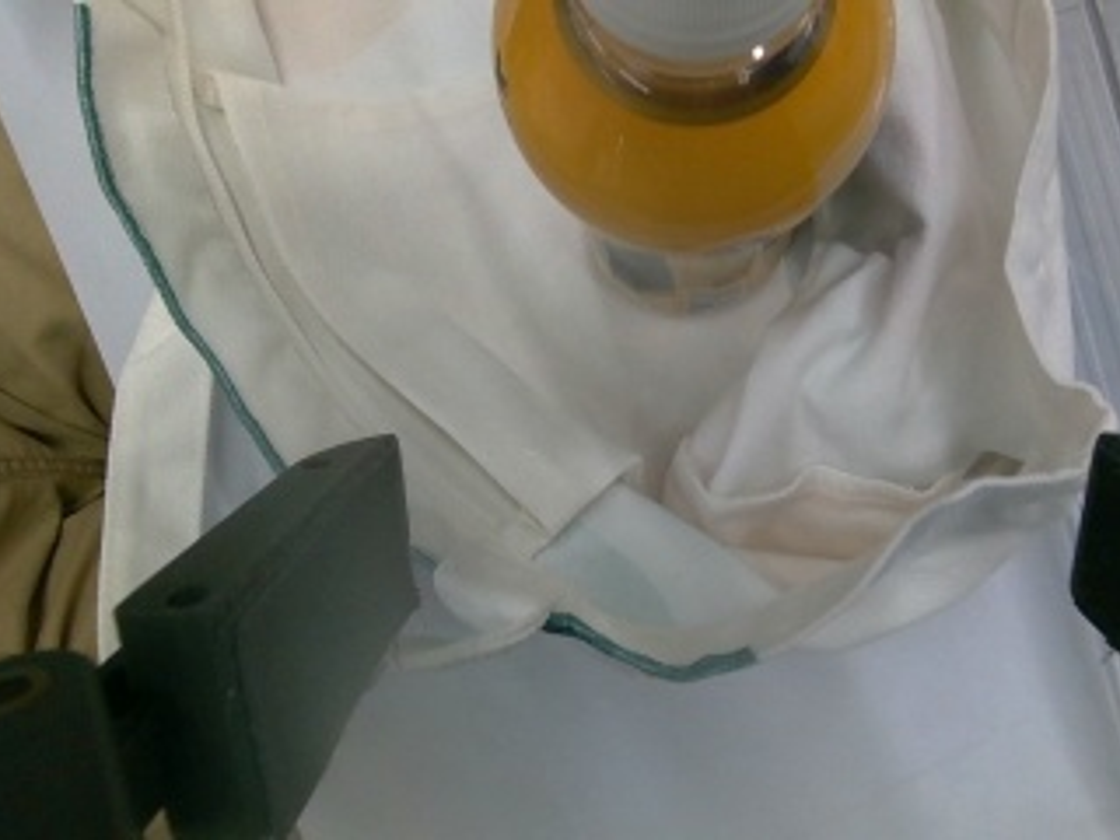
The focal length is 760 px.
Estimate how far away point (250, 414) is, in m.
0.149
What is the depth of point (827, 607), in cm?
13.9
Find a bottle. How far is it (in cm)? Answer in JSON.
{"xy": [694, 106], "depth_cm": 11.1}
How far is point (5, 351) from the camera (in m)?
0.330
